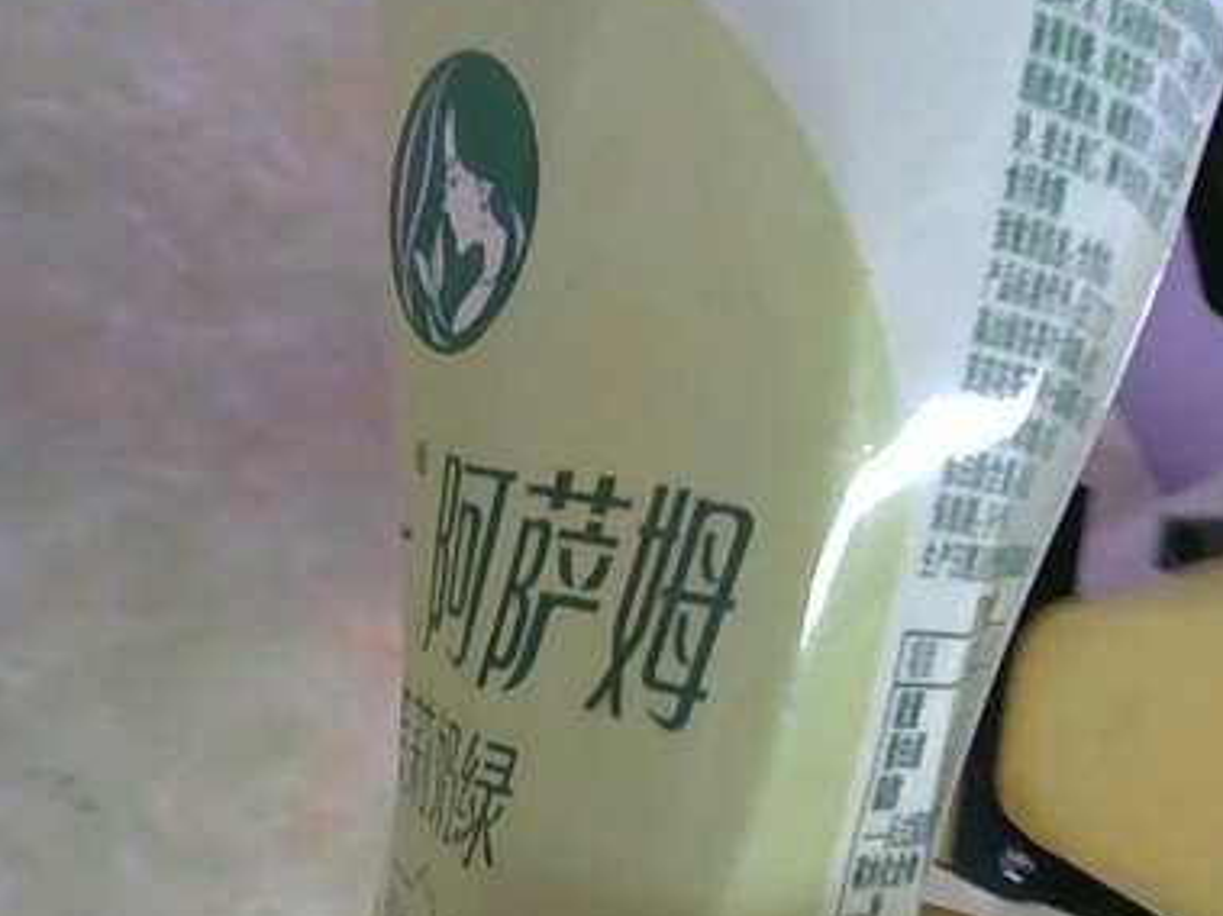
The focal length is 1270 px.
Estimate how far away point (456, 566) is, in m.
0.076
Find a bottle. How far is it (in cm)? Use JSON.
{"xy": [808, 69], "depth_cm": 6.3}
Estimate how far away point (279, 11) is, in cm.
40.7
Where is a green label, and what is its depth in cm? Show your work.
Position in the image: (466, 191)
Edge pixels: (464, 53), (464, 349)
Apparent span = 349 − 53 = 296 px
True span ≈ 1.7 cm
Depth = focal length × true span / apparent span = 1270 × 1.7 / 296 = 7.3 cm
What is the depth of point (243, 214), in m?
0.361
